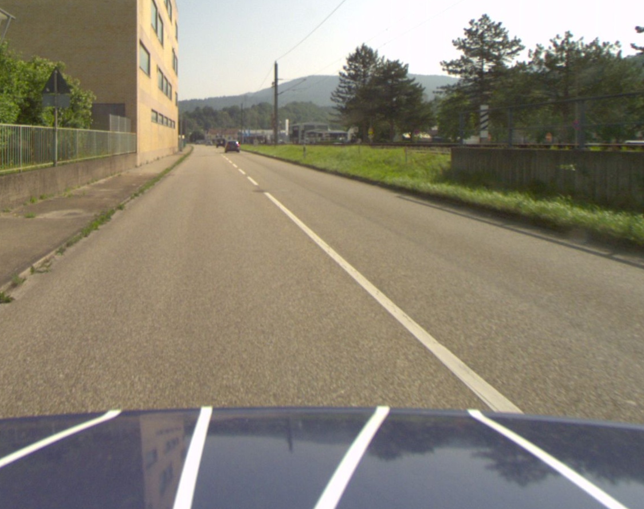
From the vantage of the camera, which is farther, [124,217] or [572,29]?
[572,29]

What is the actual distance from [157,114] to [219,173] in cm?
1700

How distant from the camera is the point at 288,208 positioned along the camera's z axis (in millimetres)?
12833

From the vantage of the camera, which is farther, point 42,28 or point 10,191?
point 42,28

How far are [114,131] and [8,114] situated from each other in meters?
10.8

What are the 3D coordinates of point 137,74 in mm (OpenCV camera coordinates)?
(-10220, -9756, 26360)

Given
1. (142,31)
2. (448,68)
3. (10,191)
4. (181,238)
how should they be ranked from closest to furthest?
(181,238) < (10,191) < (142,31) < (448,68)

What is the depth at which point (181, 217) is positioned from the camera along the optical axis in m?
10.9

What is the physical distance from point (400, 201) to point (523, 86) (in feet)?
101

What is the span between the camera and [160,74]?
3785 centimetres

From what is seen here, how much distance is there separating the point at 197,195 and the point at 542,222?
9.19m

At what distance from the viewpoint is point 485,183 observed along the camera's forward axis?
14.1m

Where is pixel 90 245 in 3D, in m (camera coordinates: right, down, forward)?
(-3.84, -0.08, 8.19)

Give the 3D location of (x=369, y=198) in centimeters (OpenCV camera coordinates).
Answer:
(118, -162, 1533)

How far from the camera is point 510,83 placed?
42.4m

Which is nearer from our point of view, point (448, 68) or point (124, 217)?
point (124, 217)

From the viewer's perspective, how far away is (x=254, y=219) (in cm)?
1110

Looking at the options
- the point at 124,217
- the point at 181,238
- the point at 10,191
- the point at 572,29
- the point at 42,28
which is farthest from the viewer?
the point at 572,29

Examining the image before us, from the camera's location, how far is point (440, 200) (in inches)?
519

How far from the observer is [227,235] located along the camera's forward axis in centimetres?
937

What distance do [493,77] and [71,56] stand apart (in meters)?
36.1

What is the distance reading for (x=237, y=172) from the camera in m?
25.8

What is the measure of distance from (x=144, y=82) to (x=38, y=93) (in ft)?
53.1
